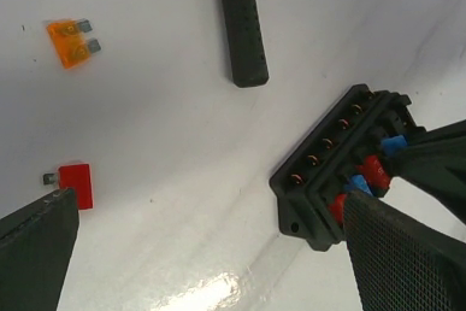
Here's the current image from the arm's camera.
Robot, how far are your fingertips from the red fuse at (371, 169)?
133 millimeters

